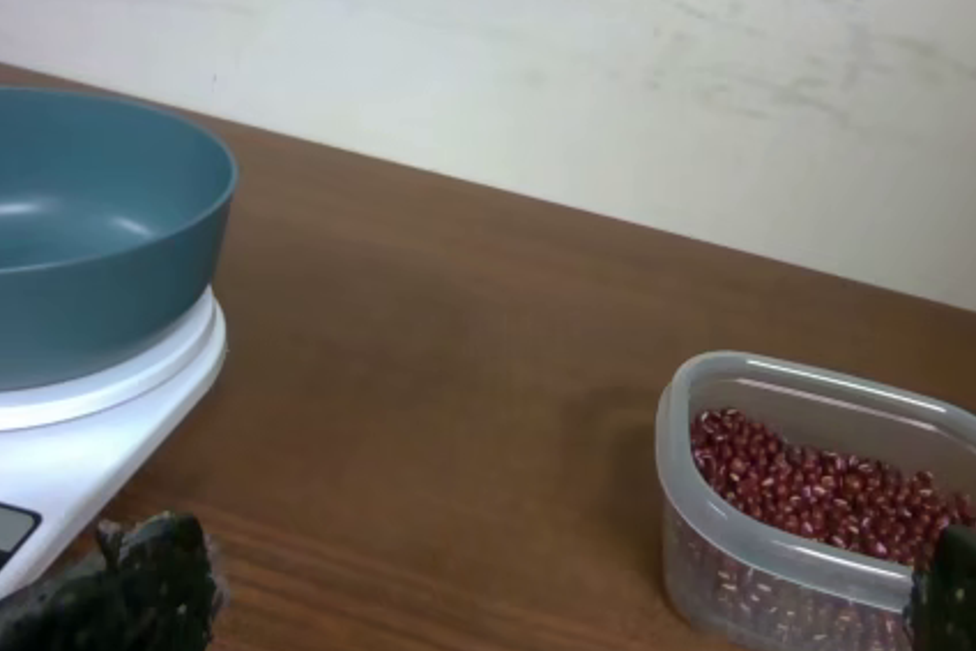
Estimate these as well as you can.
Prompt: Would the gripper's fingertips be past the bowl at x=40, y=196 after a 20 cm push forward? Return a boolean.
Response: False

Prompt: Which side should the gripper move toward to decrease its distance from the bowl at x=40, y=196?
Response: Left

